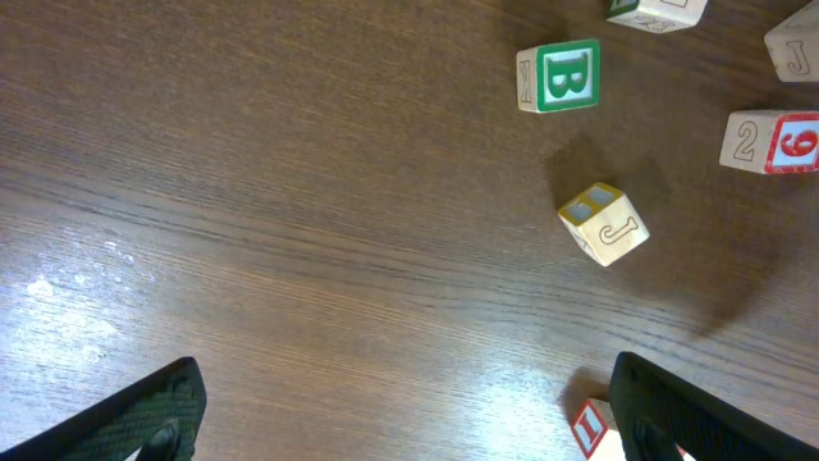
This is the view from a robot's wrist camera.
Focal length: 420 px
> What's the approach-axis offset to the pale block seen at (602,219) from the fingertips? A rough figure will do.
It's 13 centimeters.
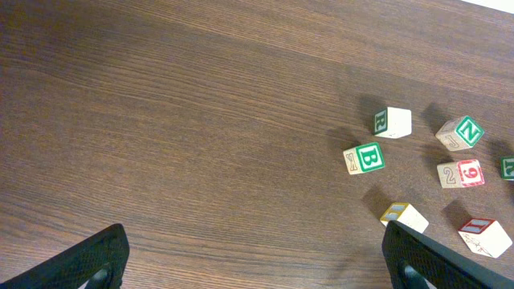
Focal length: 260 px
> What's the approach-axis offset to the pale block seen at (487,241) from the fingertips? A rough figure will do.
It's 15 centimeters.
